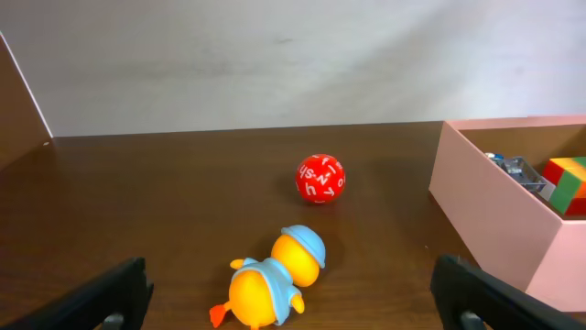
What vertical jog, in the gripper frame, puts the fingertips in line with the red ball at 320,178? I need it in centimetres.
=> 10 down
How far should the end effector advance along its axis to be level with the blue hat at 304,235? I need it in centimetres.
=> 16
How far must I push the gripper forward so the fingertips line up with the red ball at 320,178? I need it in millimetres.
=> 255
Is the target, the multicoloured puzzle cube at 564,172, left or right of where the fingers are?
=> right
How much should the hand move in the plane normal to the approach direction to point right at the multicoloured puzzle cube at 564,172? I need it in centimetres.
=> 32 right; 9 down
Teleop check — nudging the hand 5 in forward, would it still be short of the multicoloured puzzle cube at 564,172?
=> yes
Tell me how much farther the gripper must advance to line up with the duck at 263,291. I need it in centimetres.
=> 10
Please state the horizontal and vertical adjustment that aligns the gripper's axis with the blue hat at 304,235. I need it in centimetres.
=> 1 right; 11 down
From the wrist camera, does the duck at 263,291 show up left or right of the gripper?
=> left
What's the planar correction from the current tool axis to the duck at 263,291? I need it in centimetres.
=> 2 left; 12 down
